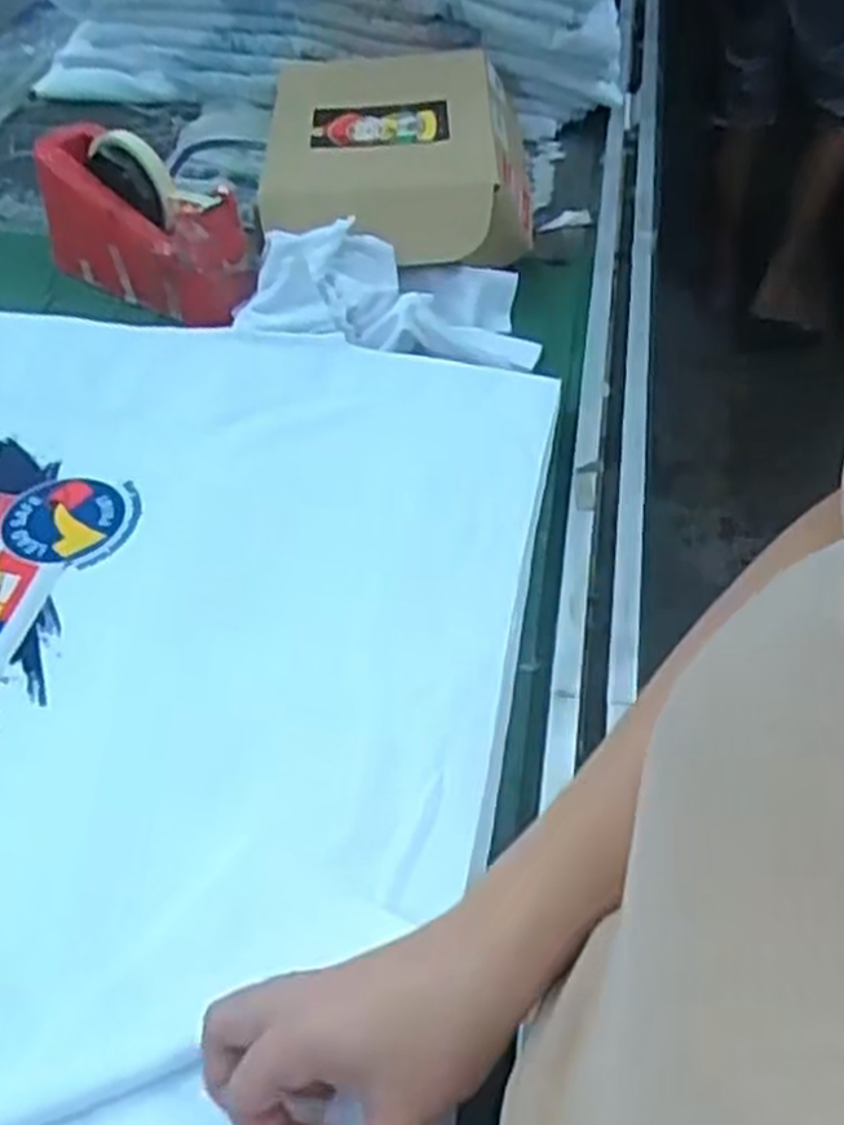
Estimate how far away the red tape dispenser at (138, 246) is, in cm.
84.5
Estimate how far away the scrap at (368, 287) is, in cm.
81.8
